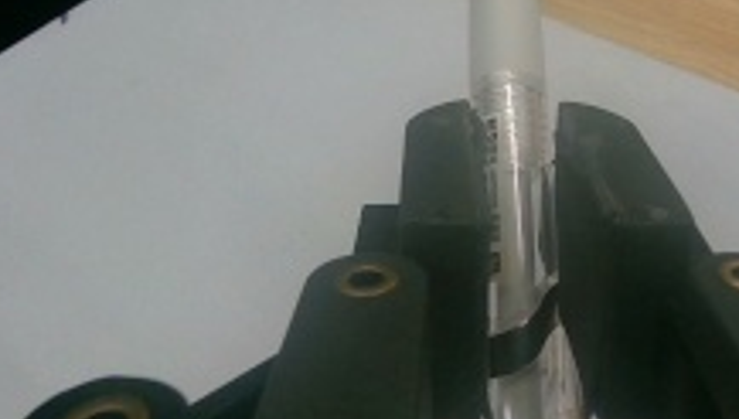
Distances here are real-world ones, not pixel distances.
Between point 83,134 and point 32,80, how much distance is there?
0.06 m

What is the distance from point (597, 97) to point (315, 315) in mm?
238

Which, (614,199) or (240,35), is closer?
(614,199)

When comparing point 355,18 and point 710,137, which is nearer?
point 710,137

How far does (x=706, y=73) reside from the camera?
0.30 meters

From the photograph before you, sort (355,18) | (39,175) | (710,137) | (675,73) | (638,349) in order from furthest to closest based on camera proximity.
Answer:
(355,18) → (39,175) → (675,73) → (710,137) → (638,349)

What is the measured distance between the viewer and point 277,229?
0.27m

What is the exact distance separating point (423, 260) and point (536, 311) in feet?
0.07

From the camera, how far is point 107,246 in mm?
285

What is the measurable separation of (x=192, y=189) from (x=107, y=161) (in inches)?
1.76

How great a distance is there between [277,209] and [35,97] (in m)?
0.15

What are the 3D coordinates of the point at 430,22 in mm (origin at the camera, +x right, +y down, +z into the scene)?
(28, -85, 331)

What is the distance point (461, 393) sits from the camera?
0.08 m

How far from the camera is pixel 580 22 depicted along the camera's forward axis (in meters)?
0.34

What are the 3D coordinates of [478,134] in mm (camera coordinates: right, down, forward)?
(15, -10, 100)

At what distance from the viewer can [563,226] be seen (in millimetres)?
92

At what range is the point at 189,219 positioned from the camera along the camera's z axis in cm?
28.4

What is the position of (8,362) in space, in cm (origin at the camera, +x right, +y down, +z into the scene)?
(-11.7, 5.0, 26.1)

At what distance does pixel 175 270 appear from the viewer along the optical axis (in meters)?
0.27

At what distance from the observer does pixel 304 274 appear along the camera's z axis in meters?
0.26

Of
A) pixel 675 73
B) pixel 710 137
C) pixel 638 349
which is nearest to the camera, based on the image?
pixel 638 349

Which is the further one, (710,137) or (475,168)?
(710,137)

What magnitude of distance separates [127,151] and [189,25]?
0.08 metres
